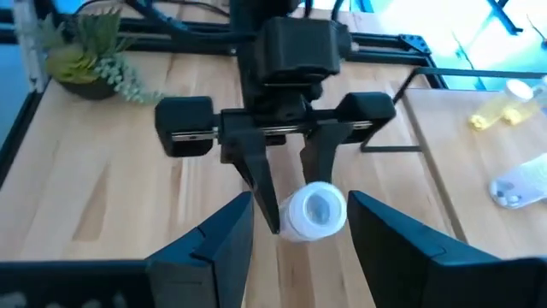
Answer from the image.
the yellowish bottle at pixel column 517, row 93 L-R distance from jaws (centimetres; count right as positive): 23.8
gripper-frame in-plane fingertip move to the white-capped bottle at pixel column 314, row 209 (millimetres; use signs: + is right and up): (10, -33)
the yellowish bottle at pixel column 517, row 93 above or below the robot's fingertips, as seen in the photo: above
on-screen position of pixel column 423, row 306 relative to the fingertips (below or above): below
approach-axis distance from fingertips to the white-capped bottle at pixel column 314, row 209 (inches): 1.9
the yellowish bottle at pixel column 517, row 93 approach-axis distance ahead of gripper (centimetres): 19.5
